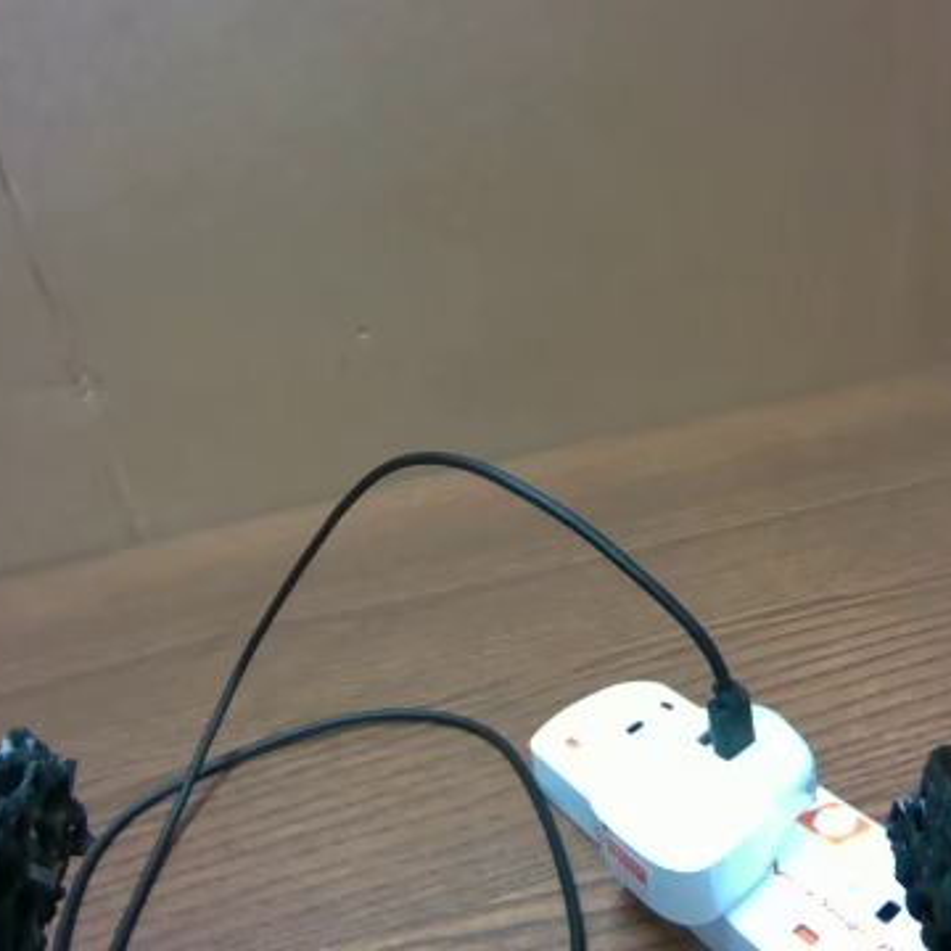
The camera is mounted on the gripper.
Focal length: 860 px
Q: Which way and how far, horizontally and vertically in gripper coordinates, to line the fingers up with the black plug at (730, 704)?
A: Move 0.069 metres to the right and 0.102 metres down.
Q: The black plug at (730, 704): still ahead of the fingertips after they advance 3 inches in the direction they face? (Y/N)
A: Y
